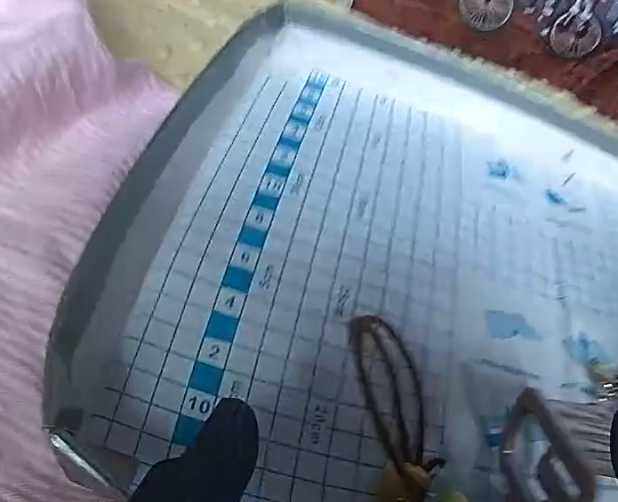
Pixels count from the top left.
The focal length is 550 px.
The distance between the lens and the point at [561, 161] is 30 cm.
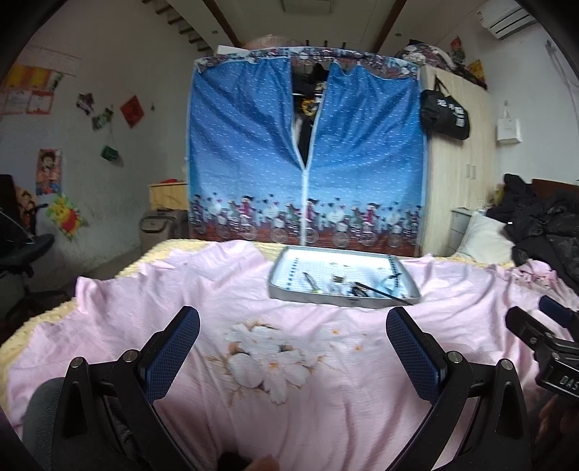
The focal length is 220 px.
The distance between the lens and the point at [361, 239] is 129 cm.
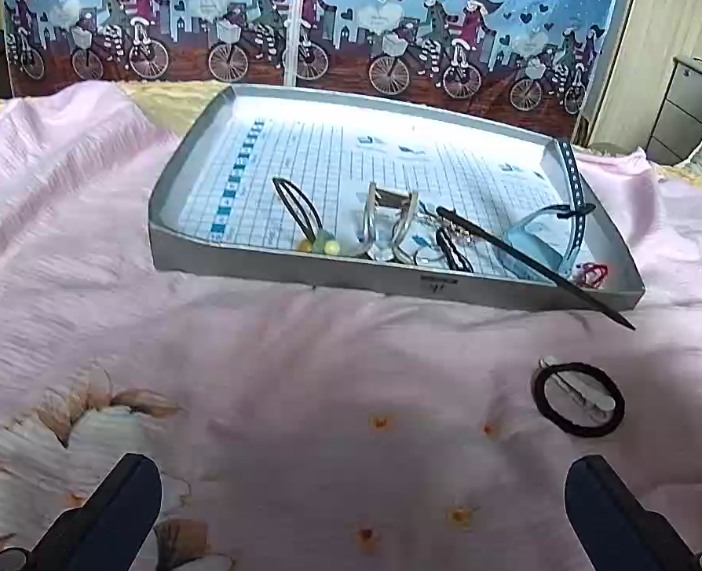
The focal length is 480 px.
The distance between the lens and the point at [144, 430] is 19 cm.
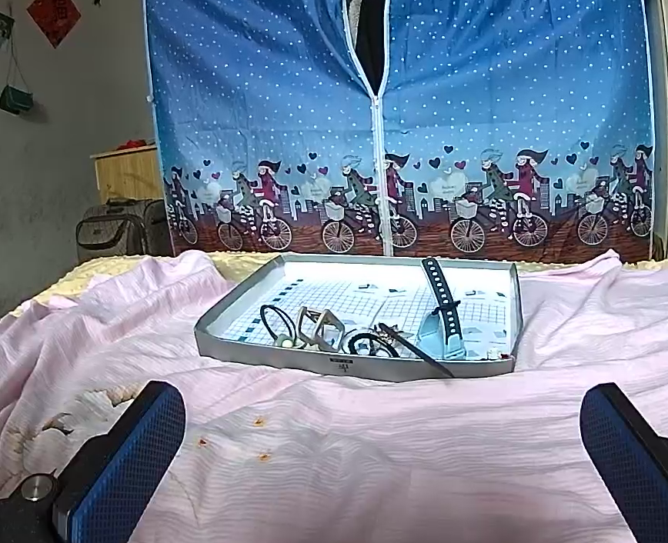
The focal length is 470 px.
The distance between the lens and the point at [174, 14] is 133 cm.
